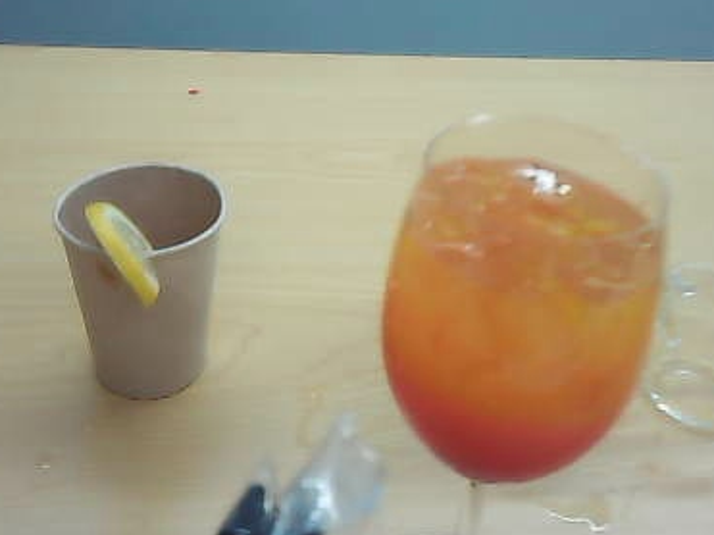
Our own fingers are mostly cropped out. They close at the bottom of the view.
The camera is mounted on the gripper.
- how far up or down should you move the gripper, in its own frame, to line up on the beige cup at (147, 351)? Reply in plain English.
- For the arm to point straight at the beige cup at (147, 351), its up/down shift in the tool frame is 18.3 cm down.
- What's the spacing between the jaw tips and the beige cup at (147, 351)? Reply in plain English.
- The distance separating the beige cup from the fingertips is 31.5 cm.
